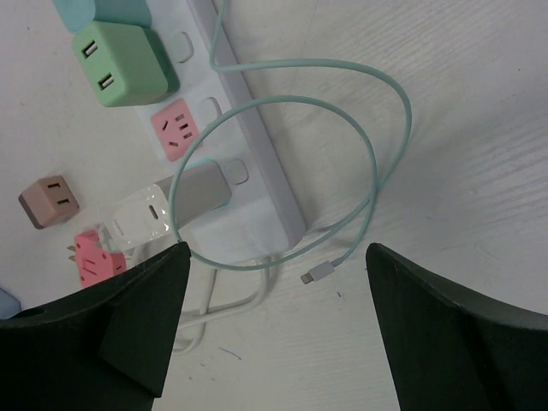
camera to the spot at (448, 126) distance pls 18.7 cm.
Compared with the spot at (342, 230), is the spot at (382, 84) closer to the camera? Yes.
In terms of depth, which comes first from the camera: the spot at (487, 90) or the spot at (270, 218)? The spot at (487, 90).
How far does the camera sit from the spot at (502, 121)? 17.6 cm.
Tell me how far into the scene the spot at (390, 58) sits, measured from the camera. 18.8 cm.
